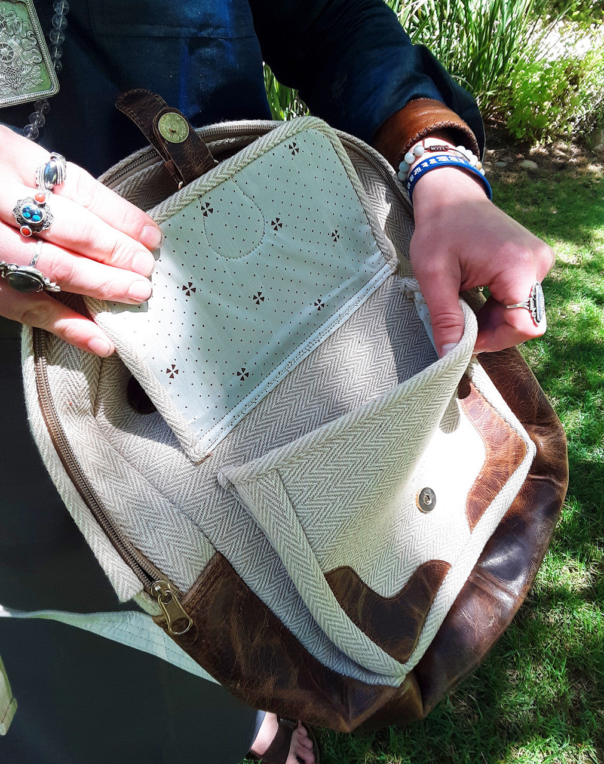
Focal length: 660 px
The estimated width of the backpack is 29.9 cm.
The longest side of the backpack is approximately 42.6 cm.
A gripper closing on the beaded bracelet located at (x=445, y=163) needs an opening of about 5.3 cm.
